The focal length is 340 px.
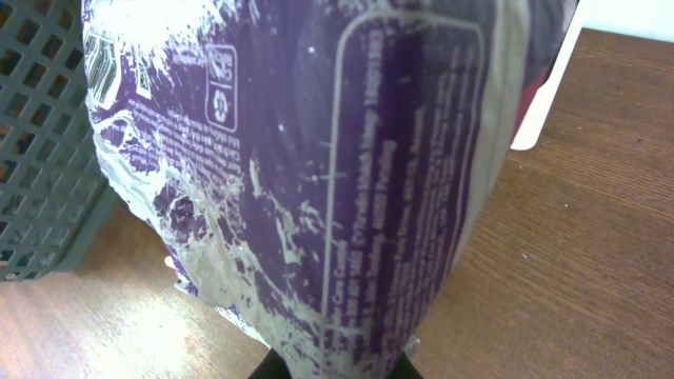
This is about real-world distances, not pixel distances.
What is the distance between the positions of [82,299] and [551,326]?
0.572 m

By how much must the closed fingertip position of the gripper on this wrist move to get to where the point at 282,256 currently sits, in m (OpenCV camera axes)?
(-0.010, -0.022, -0.029)

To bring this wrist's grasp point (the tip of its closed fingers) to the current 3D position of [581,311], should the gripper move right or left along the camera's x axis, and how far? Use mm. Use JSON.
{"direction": "right", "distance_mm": 193}

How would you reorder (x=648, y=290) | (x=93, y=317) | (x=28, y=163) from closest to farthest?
(x=648, y=290), (x=28, y=163), (x=93, y=317)

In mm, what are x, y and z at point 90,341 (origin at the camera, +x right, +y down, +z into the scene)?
(-327, 205, 453)

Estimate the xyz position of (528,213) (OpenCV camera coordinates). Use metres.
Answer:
(0.169, 0.022, 0.296)

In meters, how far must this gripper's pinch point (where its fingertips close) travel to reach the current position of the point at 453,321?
0.240

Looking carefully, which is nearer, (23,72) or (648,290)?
(648,290)

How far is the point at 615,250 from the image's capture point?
266mm

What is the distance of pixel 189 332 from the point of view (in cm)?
39.7

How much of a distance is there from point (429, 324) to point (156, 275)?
343 millimetres

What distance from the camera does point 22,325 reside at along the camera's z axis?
51.4 cm

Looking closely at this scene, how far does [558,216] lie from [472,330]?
0.396ft

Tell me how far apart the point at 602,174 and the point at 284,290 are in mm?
319

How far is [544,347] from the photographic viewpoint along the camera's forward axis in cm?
26.6

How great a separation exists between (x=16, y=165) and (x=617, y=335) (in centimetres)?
59.4

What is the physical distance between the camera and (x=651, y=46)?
0.295 metres

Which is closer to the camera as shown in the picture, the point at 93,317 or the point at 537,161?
the point at 537,161

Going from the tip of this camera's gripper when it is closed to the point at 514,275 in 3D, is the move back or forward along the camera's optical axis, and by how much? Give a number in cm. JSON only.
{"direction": "forward", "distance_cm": 19.2}

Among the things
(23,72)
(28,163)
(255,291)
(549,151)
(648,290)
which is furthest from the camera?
(28,163)

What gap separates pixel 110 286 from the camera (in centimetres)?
46.6

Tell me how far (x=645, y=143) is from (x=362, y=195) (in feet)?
1.102

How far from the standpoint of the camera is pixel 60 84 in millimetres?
379

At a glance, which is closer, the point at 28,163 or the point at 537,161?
the point at 537,161

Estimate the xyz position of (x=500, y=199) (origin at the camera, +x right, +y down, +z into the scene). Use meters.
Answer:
(0.151, 0.010, 0.308)

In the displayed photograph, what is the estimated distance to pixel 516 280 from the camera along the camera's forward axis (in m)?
0.286

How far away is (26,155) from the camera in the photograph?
381 millimetres
